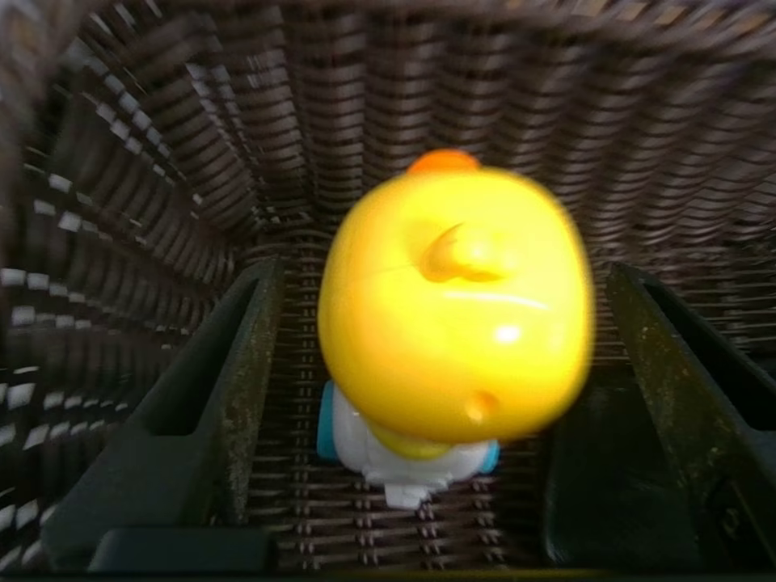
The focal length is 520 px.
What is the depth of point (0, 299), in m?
0.10
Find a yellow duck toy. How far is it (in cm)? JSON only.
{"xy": [457, 305], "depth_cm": 7.4}
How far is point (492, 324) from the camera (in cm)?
7.5
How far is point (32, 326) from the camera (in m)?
0.11
